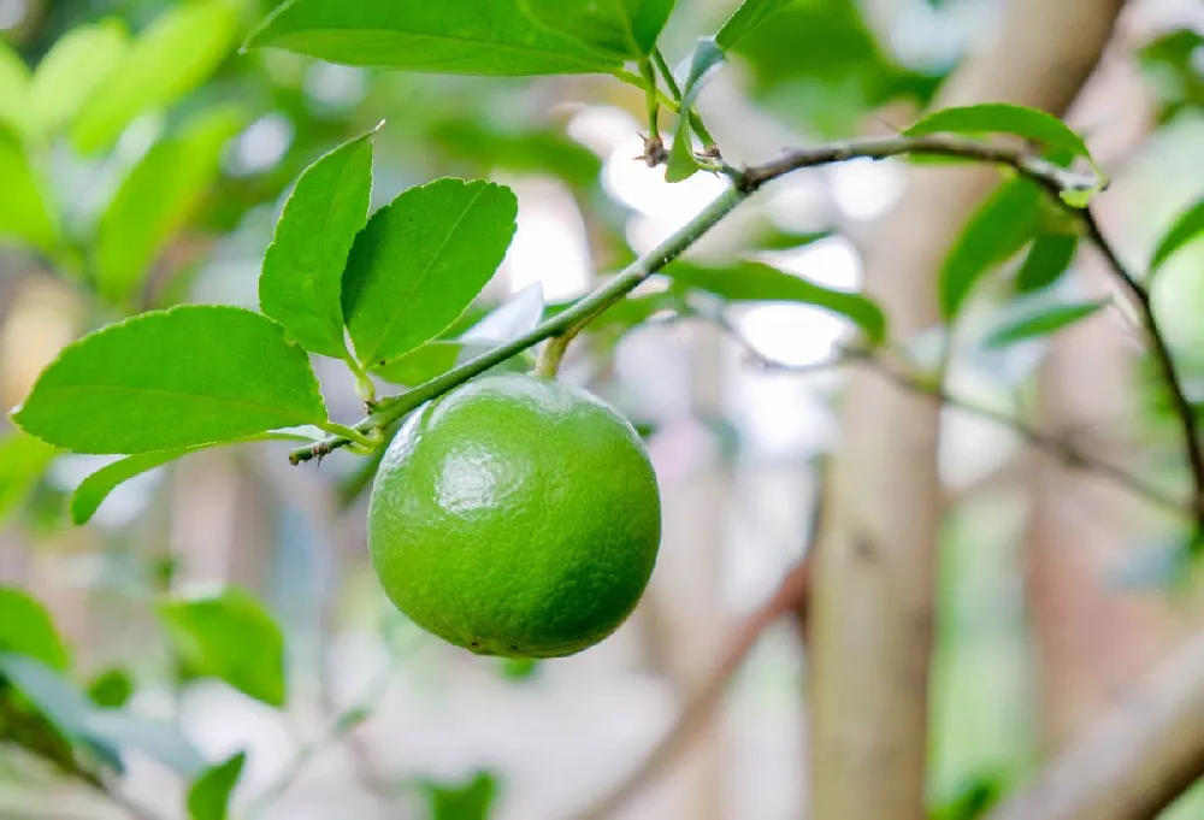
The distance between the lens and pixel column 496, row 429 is 301 mm.
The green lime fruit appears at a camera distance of 299 mm.
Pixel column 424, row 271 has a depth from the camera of 297 mm.
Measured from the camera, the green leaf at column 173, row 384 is 274 mm away.
